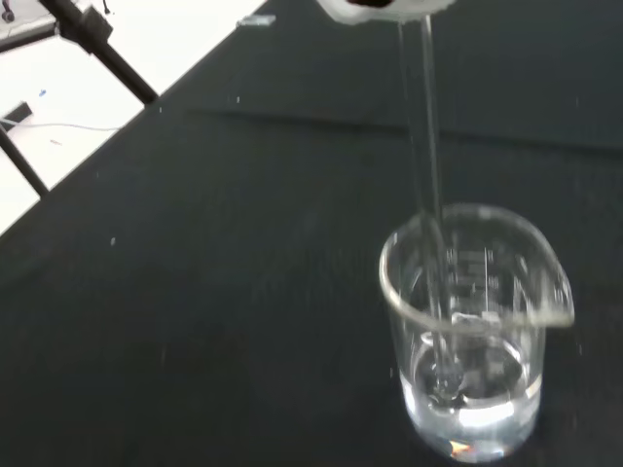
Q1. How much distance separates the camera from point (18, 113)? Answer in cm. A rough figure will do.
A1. It's about 228 cm away.

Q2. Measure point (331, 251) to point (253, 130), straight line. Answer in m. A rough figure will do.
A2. Straight line: 0.18 m.

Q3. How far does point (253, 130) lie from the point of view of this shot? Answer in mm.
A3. I'd estimate 526 mm.

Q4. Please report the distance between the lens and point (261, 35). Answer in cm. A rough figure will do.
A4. 67 cm, roughly.

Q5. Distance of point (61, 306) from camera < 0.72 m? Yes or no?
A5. yes

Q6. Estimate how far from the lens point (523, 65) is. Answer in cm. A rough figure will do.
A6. I'd say 52 cm.

